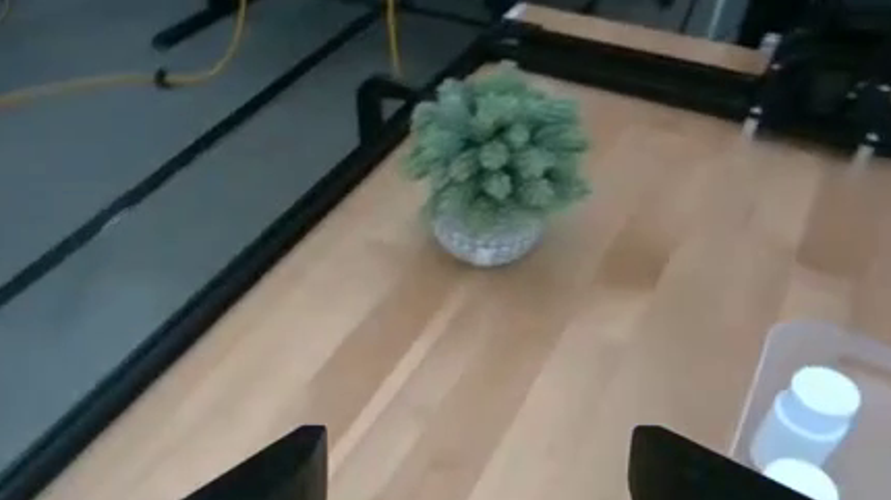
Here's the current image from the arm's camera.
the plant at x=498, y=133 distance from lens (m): 0.496
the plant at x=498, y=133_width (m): 0.135
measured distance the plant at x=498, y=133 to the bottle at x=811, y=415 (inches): 11.0
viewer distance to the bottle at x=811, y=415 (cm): 38.7
